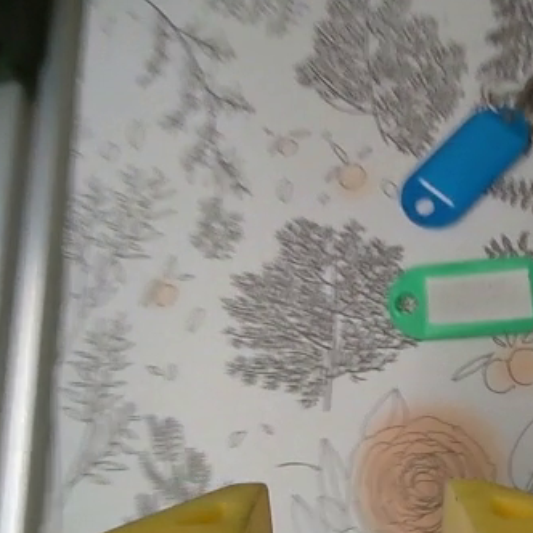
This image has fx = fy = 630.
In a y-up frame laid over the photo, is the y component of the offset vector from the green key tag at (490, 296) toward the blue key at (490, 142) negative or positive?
positive
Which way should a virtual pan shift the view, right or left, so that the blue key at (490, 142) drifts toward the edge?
left
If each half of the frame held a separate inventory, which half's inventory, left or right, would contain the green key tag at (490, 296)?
right
